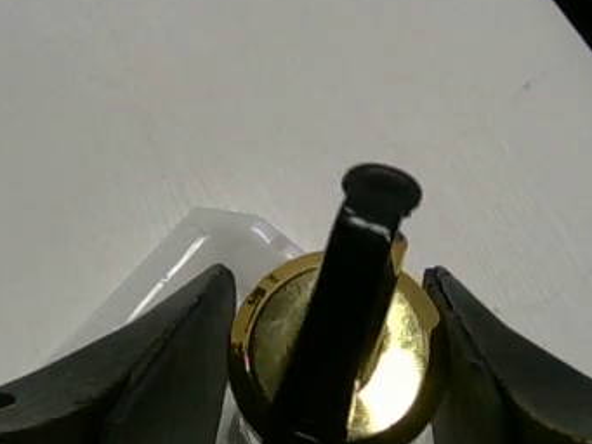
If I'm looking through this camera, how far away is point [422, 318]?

118mm.

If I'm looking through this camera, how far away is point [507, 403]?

76mm.

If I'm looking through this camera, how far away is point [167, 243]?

389mm.

